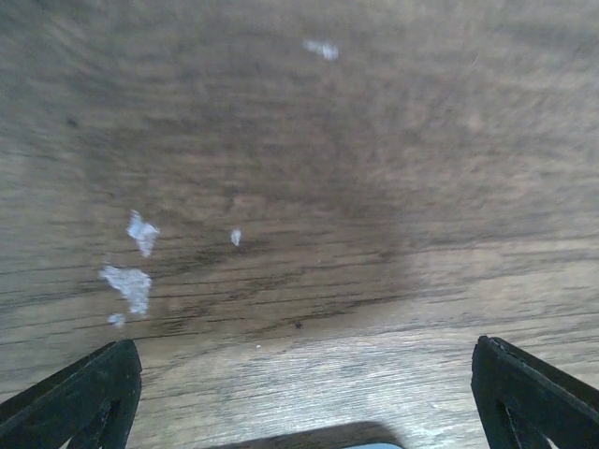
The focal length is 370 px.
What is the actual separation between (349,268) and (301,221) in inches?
0.82

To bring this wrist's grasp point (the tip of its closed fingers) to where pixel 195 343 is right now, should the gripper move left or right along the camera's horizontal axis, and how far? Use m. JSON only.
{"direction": "left", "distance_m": 0.032}

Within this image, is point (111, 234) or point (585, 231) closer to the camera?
point (111, 234)

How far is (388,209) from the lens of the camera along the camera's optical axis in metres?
0.112

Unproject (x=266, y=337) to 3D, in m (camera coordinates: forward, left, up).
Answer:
(0.110, 0.011, -0.033)

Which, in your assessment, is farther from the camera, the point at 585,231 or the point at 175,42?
the point at 585,231

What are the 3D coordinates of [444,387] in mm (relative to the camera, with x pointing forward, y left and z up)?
(120, -47, -53)

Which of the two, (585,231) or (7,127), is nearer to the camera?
(7,127)

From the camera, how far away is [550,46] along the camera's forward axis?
11.6 cm

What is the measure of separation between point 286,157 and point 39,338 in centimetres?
8.5

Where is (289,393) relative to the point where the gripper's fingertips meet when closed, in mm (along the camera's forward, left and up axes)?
(17, 5, -16)

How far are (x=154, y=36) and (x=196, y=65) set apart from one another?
0.51 inches

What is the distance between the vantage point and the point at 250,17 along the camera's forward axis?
0.101m

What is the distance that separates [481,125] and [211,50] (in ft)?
0.276

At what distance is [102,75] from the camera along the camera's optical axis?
97 mm

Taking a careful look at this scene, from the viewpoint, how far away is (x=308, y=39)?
10.4 cm

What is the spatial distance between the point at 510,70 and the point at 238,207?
0.095 m

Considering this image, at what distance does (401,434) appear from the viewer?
120 mm

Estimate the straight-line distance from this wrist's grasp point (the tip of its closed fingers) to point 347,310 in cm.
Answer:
2.4

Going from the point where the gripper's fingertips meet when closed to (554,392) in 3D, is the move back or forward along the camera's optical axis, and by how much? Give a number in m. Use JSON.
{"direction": "back", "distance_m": 0.031}

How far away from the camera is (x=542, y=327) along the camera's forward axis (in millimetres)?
124

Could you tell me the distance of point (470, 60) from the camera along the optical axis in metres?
0.112

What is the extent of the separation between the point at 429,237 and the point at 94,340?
0.103 metres

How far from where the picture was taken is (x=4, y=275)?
3.83 inches

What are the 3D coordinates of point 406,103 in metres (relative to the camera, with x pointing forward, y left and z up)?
(0.110, -0.031, 0.038)
